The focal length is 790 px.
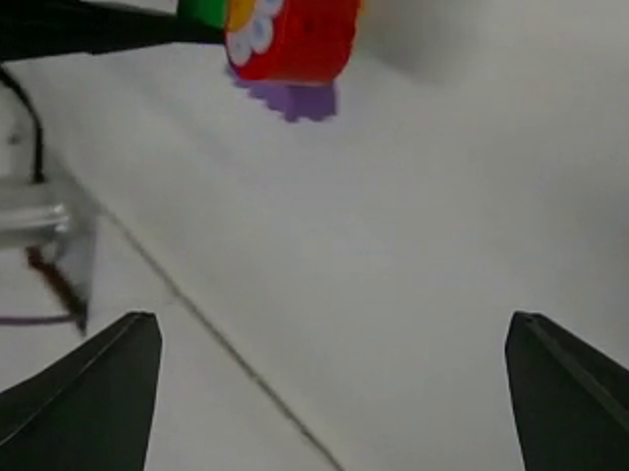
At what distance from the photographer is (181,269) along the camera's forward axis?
560mm

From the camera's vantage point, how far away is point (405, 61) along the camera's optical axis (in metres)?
0.365

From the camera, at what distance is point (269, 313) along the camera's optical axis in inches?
18.92

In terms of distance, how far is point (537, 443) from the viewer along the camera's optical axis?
5.14 inches

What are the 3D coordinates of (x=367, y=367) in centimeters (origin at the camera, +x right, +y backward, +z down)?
(2.8, -41.5, 6.9)

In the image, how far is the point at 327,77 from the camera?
11.44 inches

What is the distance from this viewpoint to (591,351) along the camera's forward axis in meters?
0.121

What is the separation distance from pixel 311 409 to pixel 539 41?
0.252m

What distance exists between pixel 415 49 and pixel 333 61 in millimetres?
88

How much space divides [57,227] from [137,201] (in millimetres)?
136

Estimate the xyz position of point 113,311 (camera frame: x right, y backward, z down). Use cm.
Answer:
(-16.2, -64.7, 6.1)

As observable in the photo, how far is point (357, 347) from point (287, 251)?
7.5 cm

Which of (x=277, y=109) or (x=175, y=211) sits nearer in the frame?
(x=277, y=109)

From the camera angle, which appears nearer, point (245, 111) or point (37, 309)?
point (245, 111)

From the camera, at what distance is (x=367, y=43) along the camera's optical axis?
38.4cm

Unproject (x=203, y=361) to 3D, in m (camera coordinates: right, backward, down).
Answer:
(-0.075, -0.545, 0.086)

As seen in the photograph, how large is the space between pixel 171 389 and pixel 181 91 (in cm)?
21.9

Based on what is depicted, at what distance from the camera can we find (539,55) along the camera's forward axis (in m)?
0.307

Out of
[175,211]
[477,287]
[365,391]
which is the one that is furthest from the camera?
[175,211]

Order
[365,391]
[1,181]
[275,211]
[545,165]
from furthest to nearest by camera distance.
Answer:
[1,181], [275,211], [365,391], [545,165]

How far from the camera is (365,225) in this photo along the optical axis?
402mm

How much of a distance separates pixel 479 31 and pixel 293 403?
25.0cm

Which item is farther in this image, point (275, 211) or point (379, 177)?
point (275, 211)
